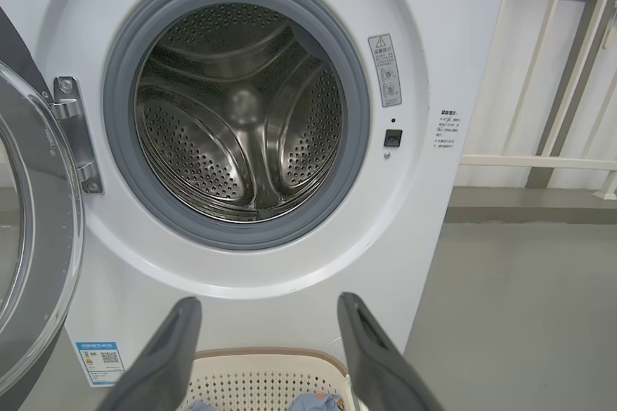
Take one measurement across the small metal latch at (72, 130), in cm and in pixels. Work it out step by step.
Actual size ≈ 13.2 cm
Endpoints: (59, 76), (87, 192)
Size in the image = sqrt((87 - 59)^2 + (192 - 76)^2) = 119 px
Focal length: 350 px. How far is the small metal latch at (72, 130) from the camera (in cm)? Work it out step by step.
Distance from the camera = focal length * actual size / size in the image = 350 * 13.2 / 119 = 38.8 cm
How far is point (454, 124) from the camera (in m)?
0.417
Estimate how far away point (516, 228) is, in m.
1.268
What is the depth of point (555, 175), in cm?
146.6
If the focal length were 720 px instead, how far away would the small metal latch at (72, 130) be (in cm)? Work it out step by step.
Distance from the camera = focal length * actual size / size in the image = 720 * 13.2 / 119 = 79.9 cm
